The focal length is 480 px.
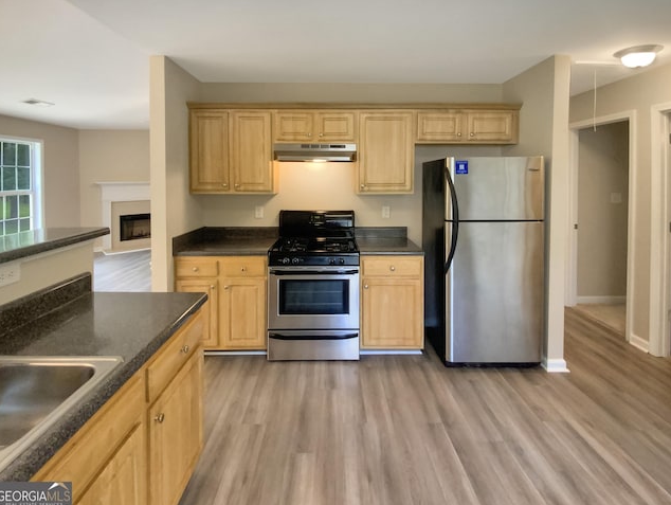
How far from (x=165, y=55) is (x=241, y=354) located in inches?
92.3

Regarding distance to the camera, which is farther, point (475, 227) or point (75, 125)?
point (75, 125)

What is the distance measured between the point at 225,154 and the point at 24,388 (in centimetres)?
295

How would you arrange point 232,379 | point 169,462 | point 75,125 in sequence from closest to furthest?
point 169,462
point 232,379
point 75,125

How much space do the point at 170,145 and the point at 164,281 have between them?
3.30 ft

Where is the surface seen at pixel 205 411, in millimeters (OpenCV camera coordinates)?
(-790, 967, 2905)

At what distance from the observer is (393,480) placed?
2.21 meters

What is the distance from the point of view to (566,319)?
4998 mm

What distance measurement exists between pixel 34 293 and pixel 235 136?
99.9 inches

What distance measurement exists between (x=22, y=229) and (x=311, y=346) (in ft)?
19.5

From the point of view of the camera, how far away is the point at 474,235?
3.52m

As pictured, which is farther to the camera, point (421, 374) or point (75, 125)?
point (75, 125)

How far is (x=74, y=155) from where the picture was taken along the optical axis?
8271 millimetres

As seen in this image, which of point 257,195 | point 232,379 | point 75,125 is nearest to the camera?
point 232,379

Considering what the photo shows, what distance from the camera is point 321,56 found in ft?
11.4

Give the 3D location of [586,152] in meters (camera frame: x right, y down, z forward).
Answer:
(2.82, -1.12, 5.36)

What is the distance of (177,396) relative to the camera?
180cm

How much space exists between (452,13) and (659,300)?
290 cm

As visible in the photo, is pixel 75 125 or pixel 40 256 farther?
pixel 75 125

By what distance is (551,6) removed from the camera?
8.46ft

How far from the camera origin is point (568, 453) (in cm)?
243

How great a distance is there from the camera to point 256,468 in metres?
2.31

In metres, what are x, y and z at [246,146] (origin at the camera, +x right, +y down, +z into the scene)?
(-0.75, -0.89, 3.99)
